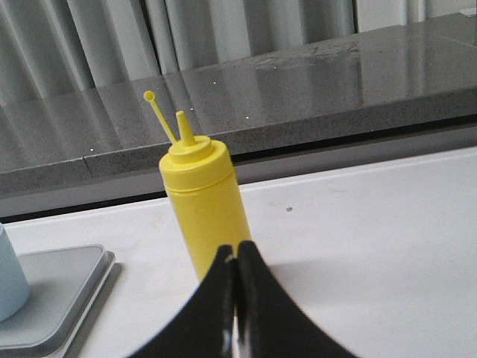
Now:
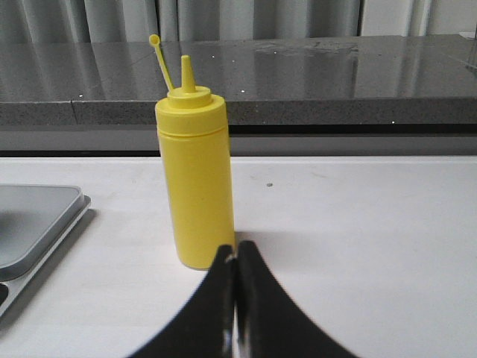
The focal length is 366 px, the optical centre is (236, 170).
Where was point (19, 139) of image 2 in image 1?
[41, 199]
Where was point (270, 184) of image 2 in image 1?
[290, 208]
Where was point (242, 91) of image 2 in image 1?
[247, 117]
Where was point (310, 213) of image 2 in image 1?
[335, 235]
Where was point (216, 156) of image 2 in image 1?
[226, 203]
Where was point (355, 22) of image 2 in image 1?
[350, 20]
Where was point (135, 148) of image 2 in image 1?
[151, 190]
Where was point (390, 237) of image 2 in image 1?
[422, 250]
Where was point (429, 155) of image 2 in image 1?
[450, 150]
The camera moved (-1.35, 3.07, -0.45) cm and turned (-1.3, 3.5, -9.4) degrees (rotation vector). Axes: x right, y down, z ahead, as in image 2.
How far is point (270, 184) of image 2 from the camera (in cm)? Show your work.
In image 1: (290, 208)
Lens distortion: small
Without the rotation = (290, 208) rotated by (1.3, -3.5, 9.4) degrees = (261, 206)
Disparity in y = 206 - 184 = 22 px
Pixels from centre = 206 - 170 = 36 px
Depth = (focal length * move down - pixels from centre * move ahead) / disparity = (366 * 3.07 - 36 * (-0.45)) / 22 = (1123.62 - (-16.2)) / 22 = 1139.82 / 22 = 51.8 cm
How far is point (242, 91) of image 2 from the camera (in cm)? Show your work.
In image 1: (247, 117)
Lens distortion: small
Without the rotation = (247, 117) rotated by (1.3, -3.5, 9.4) degrees = (234, 109)
Disparity in y = 109 - 91 = 18 px
Pixels from centre = 109 - 170 = -61 px
Depth = (focal length * move down - pixels from centre * move ahead) / disparity = (366 * 3.07 - (-61) * (-0.45)) / 18 = (1123.62 - 27.45) / 18 = 1096.17 / 18 = 60.9 cm
